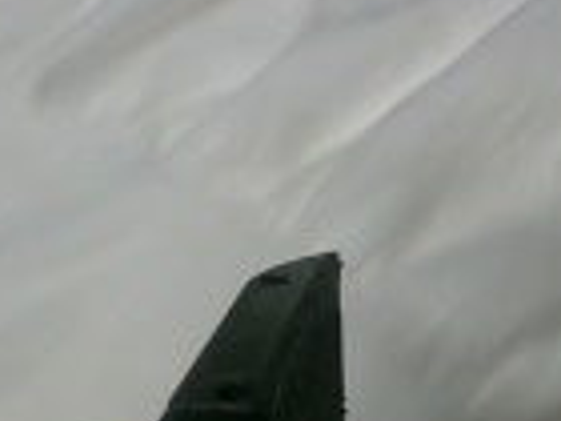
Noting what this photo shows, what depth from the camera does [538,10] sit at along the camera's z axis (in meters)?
0.233

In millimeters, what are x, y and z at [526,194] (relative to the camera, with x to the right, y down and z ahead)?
(57, -4, 197)

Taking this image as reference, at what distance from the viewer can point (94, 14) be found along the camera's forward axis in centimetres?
28.3

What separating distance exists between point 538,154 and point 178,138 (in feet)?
0.313

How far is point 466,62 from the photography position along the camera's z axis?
227 mm

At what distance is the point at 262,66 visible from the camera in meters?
0.249

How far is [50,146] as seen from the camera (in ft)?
0.835

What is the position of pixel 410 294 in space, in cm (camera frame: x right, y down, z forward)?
(2.8, 1.8, 18.6)

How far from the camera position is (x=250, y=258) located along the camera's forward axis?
209 millimetres

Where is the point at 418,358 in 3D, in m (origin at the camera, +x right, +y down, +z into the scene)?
(0.028, 0.030, 0.176)

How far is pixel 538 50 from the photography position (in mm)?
222

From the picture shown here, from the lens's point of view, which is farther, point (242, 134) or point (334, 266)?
point (242, 134)

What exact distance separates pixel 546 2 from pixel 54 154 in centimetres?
14.0

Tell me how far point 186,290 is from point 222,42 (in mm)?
83

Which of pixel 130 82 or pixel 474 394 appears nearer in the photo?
pixel 474 394

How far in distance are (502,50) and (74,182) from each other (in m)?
0.118

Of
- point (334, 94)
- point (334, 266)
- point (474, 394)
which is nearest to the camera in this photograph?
point (334, 266)

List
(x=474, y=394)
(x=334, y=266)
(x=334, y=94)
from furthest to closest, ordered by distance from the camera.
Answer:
1. (x=334, y=94)
2. (x=474, y=394)
3. (x=334, y=266)

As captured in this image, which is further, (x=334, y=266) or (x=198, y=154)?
(x=198, y=154)

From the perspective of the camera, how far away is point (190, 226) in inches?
8.74

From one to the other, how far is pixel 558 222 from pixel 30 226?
13.4 centimetres

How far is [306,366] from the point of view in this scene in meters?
0.087

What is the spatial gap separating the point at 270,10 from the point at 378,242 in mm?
95
